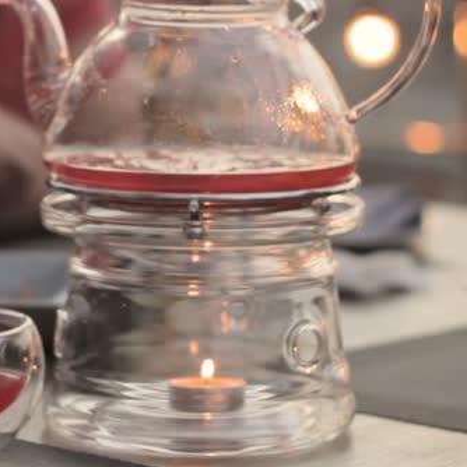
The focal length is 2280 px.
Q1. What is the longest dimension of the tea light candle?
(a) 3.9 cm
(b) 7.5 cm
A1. (a) 3.9 cm

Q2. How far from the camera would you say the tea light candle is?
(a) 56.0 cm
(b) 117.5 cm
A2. (b) 117.5 cm

